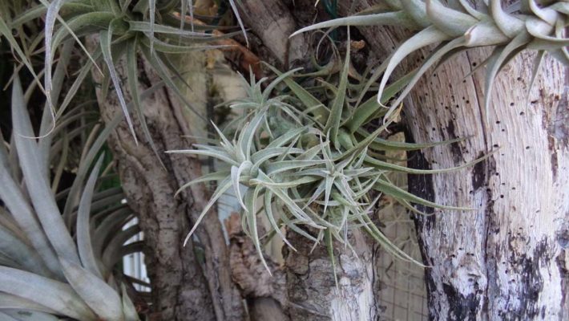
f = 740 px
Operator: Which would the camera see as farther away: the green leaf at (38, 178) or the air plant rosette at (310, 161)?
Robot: The green leaf, by depth.
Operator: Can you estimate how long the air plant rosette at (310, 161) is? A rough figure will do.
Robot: Looks like 7 in.
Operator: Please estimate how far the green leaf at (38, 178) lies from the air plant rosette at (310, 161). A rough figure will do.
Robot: They're about 10 in apart.
